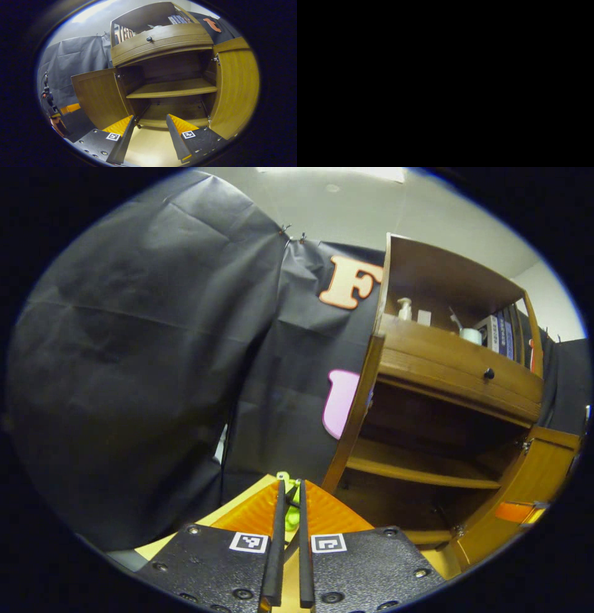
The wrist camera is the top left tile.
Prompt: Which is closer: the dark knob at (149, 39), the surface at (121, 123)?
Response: The surface at (121, 123).

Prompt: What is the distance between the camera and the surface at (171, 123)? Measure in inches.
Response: About 4.2 in.

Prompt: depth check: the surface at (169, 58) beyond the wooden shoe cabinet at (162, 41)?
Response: Yes.

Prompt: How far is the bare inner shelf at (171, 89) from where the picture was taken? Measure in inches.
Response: About 15.4 in.

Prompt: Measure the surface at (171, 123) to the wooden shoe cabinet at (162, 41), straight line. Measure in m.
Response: About 0.295 m.

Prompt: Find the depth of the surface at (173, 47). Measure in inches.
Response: About 9.2 in.

